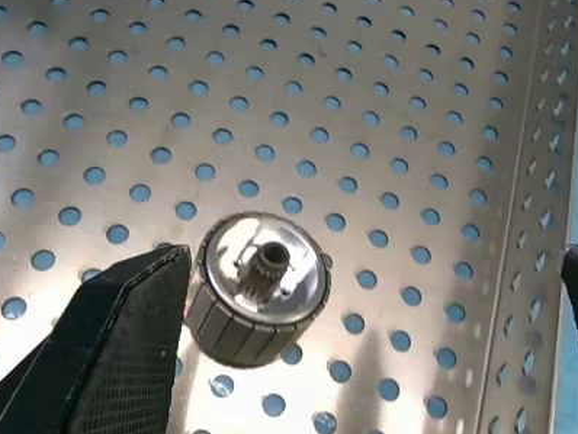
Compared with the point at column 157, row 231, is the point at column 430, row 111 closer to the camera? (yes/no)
No
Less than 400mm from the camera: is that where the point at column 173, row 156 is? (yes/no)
Yes
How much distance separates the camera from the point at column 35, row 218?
About 161mm.
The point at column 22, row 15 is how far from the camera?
Somewhere near 190mm.
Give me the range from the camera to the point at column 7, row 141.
Its depth is about 169mm.
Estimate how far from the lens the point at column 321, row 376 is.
Looks like 158mm.
